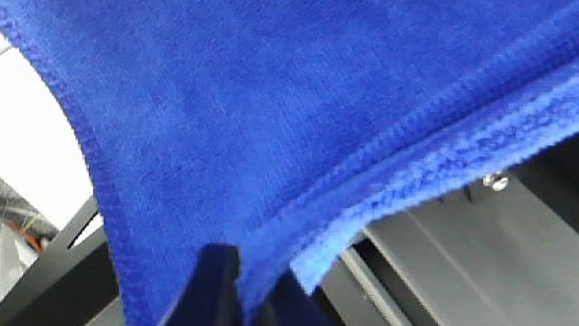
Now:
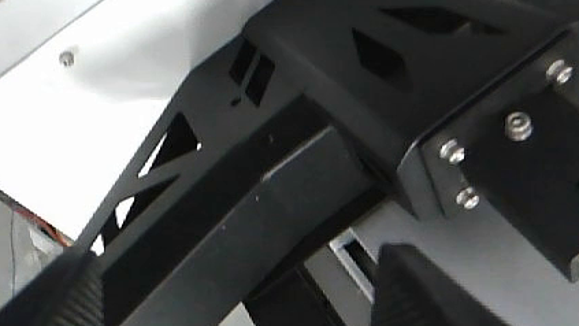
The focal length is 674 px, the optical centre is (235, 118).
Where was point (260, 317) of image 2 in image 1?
hidden
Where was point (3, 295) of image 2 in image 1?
out of view
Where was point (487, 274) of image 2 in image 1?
[508, 274]
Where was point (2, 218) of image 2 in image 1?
out of view
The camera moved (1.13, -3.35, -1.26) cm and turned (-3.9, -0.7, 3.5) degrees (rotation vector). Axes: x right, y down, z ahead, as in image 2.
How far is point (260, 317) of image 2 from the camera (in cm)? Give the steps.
In image 1: hidden, so can't triangulate
Estimated depth ≈ 35.7 cm
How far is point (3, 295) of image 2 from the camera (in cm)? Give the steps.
In image 1: out of view, so can't triangulate
Estimated depth ≈ 84.4 cm
